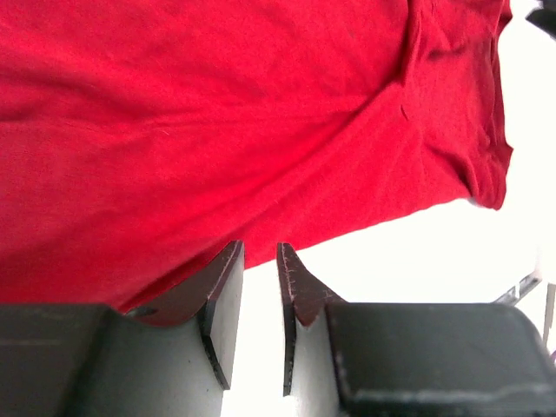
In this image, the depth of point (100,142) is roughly 14 centimetres.
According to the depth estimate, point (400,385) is 4 centimetres from the camera.
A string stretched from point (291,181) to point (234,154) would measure 4 centimetres.
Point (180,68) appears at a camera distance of 16 centimetres.
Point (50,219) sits 13 centimetres from the camera.
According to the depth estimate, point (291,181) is 21 centimetres from the camera.
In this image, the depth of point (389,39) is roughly 26 centimetres.
